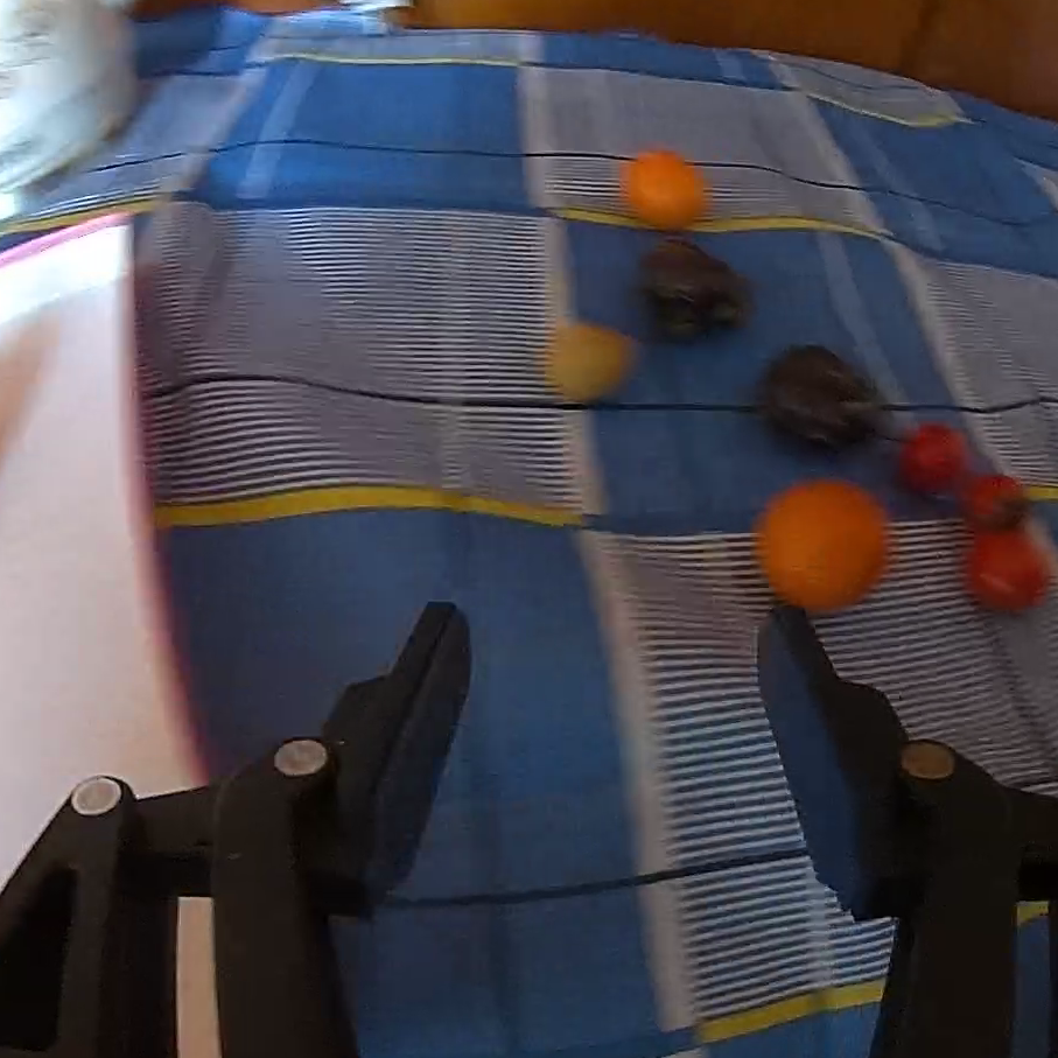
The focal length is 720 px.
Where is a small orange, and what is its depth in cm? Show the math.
Location: (824, 542)
Edges: (822, 480), (822, 610)
Apparent size = 610 − 480 = 130 px
Actual size ≈ 3.8 cm
Depth = focal length × actual size ÷ apparent size = 720 × 3.8 ÷ 130 = 21.0 cm
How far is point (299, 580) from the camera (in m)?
0.181
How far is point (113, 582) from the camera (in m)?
0.169
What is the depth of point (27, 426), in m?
0.192
